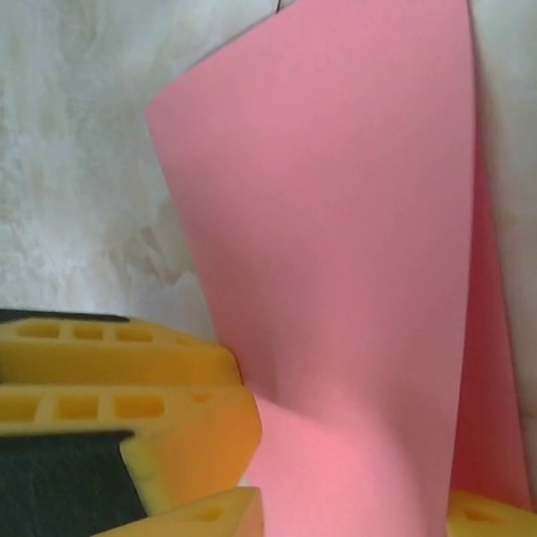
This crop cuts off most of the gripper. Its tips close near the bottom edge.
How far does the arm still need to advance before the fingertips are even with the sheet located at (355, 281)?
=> 2.9 centimeters.
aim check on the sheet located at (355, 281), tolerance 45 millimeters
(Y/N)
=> Y.
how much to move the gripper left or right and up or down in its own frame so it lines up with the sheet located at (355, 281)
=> 0.2 centimeters right, 3.2 centimeters up.
